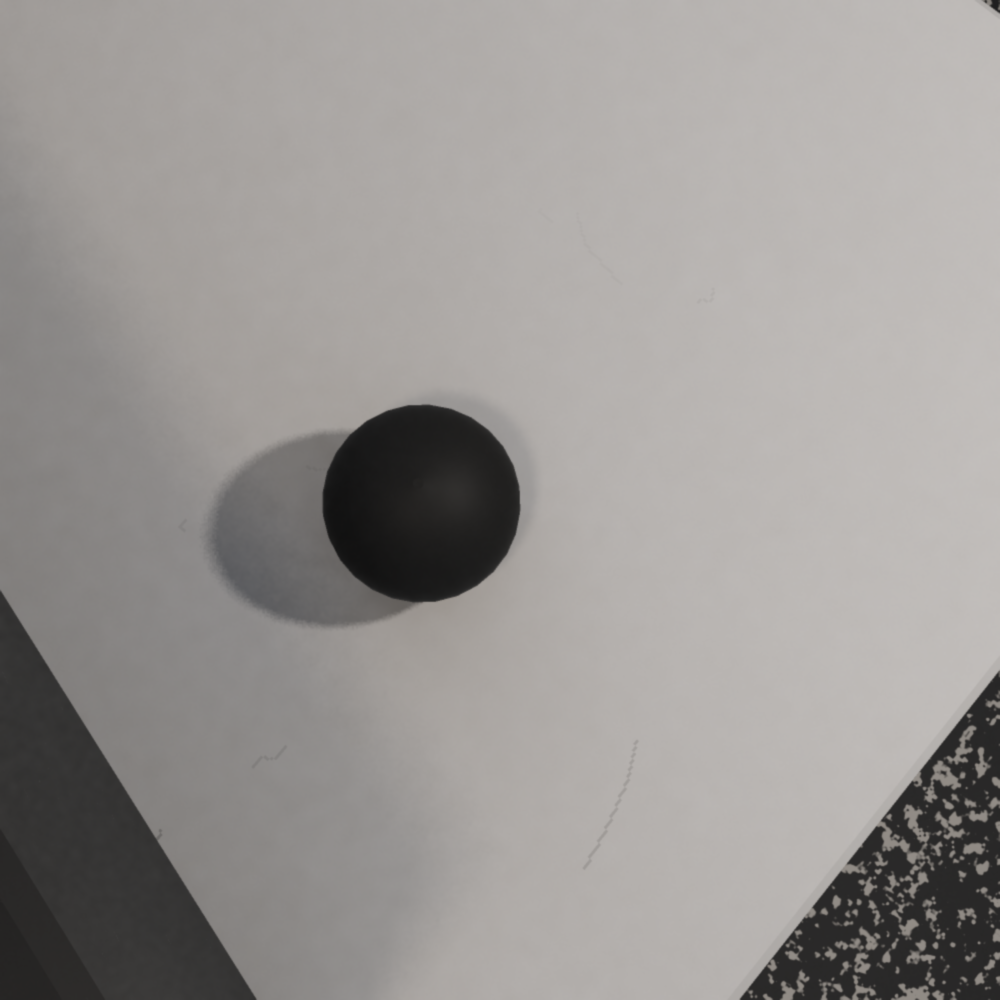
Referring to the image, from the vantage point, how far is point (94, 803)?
1.345 ft

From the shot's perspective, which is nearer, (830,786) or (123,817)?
(123,817)

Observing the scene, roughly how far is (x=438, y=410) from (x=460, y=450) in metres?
0.013

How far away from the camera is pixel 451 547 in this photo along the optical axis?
1.462 ft

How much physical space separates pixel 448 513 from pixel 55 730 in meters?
0.085

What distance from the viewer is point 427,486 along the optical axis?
443 mm

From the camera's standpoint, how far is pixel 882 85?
0.501 meters

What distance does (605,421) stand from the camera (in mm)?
486

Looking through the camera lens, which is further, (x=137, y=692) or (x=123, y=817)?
(x=137, y=692)

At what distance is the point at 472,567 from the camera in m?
0.451

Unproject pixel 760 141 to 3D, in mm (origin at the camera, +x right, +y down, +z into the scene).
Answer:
(56, -78, 498)

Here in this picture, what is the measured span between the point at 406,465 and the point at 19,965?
12.8 centimetres

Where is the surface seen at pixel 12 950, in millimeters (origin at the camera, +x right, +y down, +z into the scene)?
(-98, 90, 462)

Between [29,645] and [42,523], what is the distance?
0.095 ft

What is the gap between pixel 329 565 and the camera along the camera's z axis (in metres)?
0.480

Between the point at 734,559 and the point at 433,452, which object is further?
the point at 734,559

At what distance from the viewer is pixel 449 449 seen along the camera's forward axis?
1.465 feet
